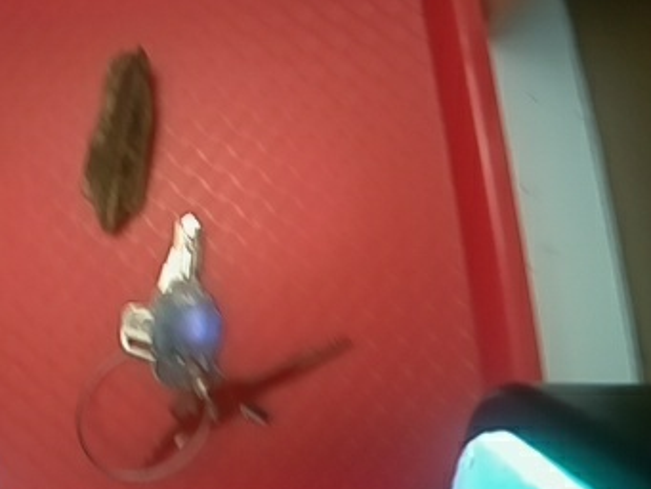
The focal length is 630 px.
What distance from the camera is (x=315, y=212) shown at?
0.829 ft

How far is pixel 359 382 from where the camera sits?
0.250 metres

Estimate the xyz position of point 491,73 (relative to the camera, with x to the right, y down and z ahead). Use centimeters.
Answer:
(6.4, -6.5, 25.3)

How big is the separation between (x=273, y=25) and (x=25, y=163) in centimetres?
11.7

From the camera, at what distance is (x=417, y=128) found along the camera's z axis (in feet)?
0.851

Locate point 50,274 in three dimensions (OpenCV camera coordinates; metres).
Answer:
(-0.109, 0.012, 0.239)

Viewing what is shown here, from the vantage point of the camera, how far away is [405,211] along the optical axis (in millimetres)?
257

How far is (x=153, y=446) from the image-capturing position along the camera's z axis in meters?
0.239

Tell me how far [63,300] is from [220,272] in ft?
0.210

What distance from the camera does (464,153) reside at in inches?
10.01

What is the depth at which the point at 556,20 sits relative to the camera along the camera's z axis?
270 millimetres

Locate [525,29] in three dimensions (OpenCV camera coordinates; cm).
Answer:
(8.2, -8.7, 26.8)

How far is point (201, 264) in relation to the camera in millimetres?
246

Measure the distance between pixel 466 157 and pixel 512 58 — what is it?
0.161 feet

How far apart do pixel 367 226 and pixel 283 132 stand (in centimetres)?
5.0

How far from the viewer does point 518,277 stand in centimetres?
24.9

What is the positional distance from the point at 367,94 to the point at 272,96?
0.038 metres

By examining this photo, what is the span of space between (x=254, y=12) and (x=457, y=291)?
0.451ft
